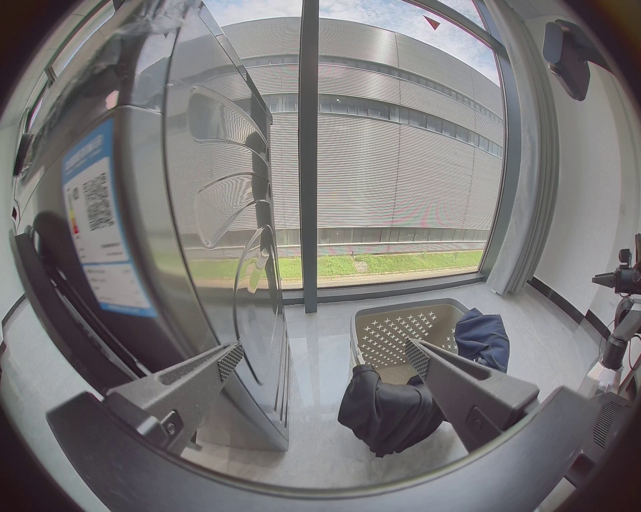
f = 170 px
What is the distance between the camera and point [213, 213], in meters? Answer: 0.133 meters
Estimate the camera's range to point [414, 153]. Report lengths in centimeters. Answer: 78.0 centimeters
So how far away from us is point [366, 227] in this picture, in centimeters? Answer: 93.5 centimeters
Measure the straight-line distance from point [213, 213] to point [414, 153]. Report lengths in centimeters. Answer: 101.9 centimeters
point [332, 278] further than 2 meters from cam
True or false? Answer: false
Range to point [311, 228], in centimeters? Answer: 72.6 centimeters
